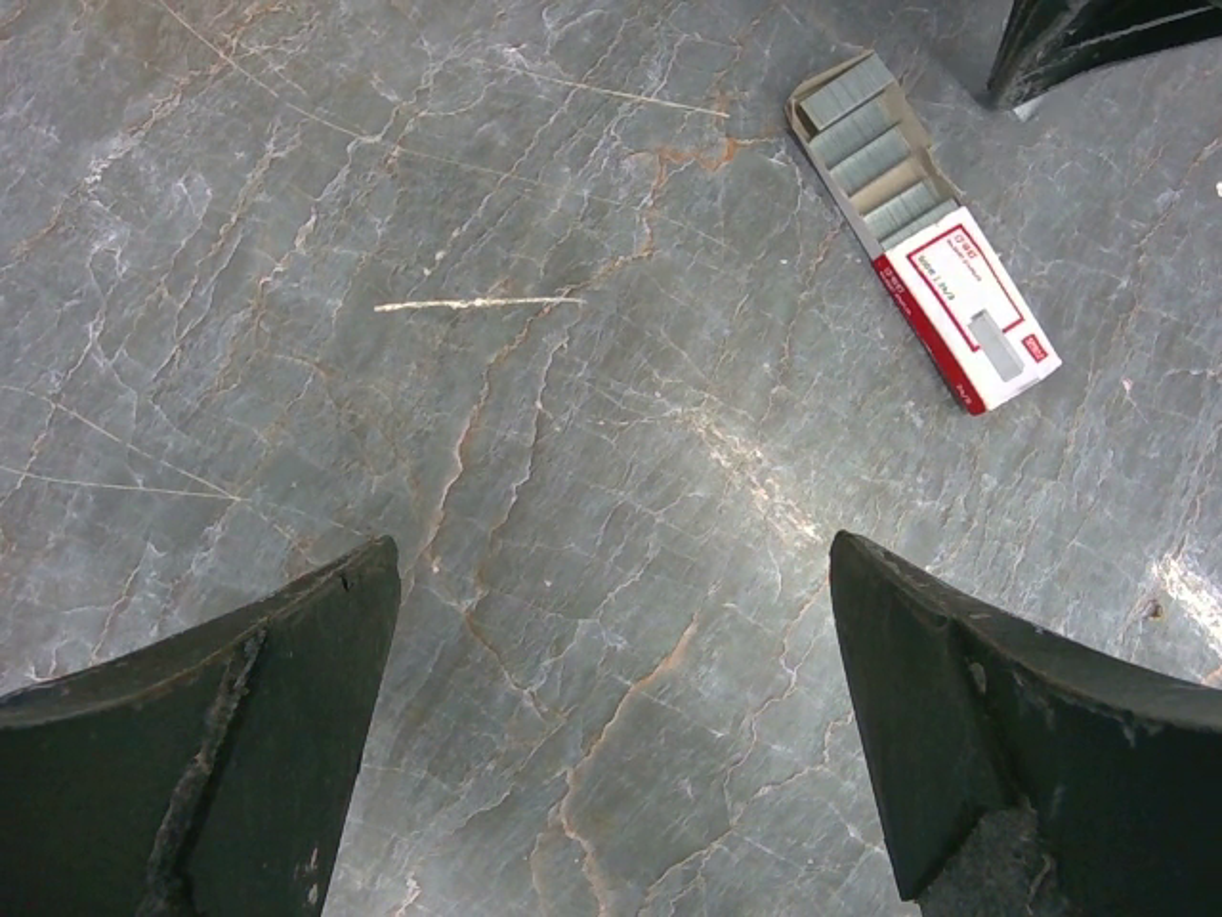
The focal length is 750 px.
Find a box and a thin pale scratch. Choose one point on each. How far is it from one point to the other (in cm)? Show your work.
Box: pixel (850, 115), depth: about 27.7 cm
Thin pale scratch: pixel (520, 300), depth: about 25.6 cm
Offset across the image: about 14.1 cm
Depth offset = 27.7 - 25.6 = 2.1 cm
Total distance = sqrt(offset across the image^2 + depth offset^2) = sqrt(14.1^2 + 2.1^2) = 14.3 cm
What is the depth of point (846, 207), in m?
0.27
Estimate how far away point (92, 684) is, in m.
0.08
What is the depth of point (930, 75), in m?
0.29
